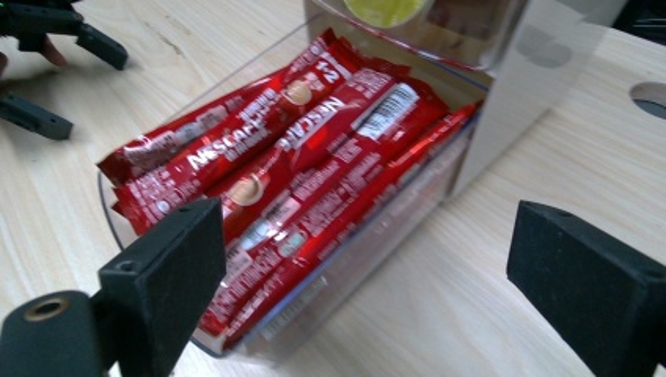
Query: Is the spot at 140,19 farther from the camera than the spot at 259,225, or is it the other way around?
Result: Seen from the camera, of the spot at 140,19 and the spot at 259,225 the further one is the spot at 140,19.
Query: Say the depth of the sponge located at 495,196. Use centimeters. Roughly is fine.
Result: I don't see a sponge.
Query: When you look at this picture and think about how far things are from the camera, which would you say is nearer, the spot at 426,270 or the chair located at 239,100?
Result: I don't see the chair anywhere in the frame.
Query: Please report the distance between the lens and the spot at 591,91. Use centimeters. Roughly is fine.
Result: The z-distance from the camera to the spot at 591,91 is 28 cm.
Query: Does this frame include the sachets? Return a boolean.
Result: True
